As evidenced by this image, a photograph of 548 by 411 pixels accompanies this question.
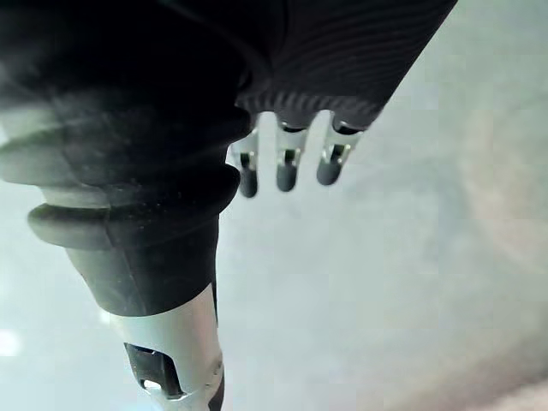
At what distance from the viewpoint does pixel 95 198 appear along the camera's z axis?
1.94 inches

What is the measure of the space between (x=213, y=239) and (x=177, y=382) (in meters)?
0.044

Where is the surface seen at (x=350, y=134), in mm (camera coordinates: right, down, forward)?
(44, -44, 137)

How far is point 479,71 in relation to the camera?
1.000 ft

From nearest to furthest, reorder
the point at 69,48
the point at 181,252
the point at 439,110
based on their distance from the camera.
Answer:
the point at 69,48 < the point at 181,252 < the point at 439,110

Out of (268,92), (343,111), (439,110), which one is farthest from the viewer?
(439,110)

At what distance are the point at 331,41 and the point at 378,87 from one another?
3.0 cm

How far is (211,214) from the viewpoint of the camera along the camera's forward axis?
0.059 metres

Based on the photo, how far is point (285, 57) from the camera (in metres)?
0.067

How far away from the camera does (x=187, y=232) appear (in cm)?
5.7

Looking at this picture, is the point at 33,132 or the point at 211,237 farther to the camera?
the point at 211,237

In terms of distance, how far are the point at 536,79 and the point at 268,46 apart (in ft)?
1.428

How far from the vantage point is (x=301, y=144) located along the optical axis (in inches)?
6.28

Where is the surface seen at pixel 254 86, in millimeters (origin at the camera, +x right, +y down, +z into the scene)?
(-3, -34, 67)

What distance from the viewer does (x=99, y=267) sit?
2.23 inches

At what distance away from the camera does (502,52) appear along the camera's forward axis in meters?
0.309

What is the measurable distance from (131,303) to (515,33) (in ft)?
1.621

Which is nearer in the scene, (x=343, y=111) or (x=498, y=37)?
(x=343, y=111)

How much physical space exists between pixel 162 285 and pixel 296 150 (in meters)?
0.127

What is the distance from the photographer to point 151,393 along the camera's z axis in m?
0.078

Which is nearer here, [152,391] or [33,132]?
[33,132]

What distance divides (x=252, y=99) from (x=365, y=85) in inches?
1.45

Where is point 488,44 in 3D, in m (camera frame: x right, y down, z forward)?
(0.270, -0.211, 0.310)
